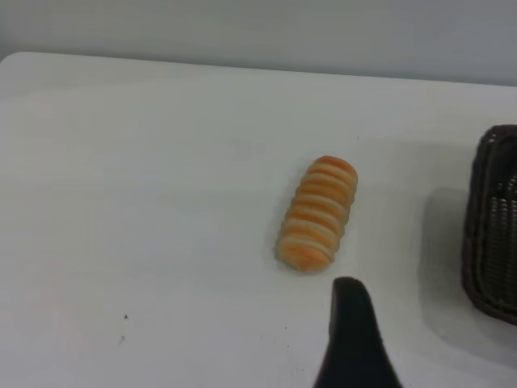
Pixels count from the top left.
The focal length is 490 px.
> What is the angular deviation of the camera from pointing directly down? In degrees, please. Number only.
36
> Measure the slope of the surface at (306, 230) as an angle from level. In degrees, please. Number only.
16
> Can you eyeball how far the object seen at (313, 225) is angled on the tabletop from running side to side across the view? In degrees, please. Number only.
69
